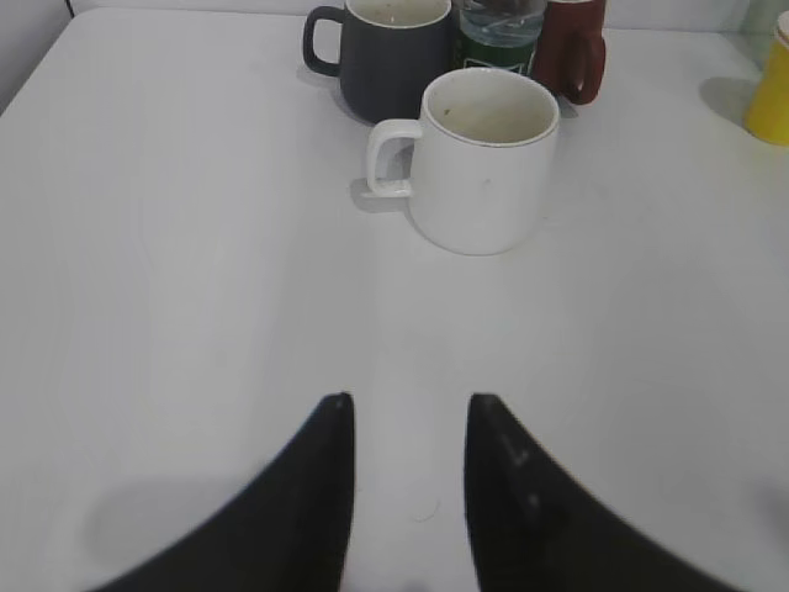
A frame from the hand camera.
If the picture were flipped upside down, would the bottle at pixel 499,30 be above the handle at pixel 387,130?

no

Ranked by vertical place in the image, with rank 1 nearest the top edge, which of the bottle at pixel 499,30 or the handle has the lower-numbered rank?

the bottle

